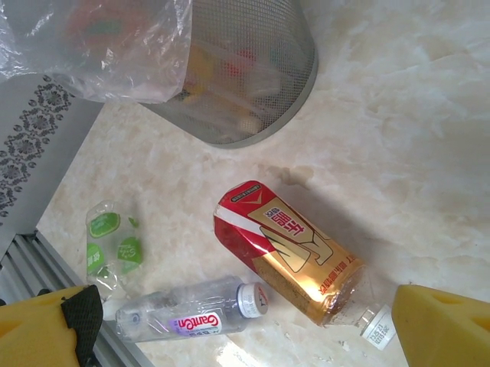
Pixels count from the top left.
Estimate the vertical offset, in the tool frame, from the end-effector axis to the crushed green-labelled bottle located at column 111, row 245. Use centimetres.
down: 17.3 centimetres

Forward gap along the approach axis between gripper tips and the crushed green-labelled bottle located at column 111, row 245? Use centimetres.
26.0 centimetres

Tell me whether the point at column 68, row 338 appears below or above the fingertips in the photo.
below

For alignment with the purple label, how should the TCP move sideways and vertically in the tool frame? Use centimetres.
left: 5.6 centimetres, down: 17.5 centimetres

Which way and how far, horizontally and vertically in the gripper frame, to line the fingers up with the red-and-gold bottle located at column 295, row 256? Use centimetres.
right: 4.0 centimetres, down: 8.5 centimetres

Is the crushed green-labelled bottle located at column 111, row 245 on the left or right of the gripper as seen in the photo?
left

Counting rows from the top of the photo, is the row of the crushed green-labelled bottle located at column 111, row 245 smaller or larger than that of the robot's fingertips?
smaller

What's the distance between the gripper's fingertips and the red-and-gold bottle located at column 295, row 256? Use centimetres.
15.8 centimetres

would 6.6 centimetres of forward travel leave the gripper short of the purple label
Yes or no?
yes

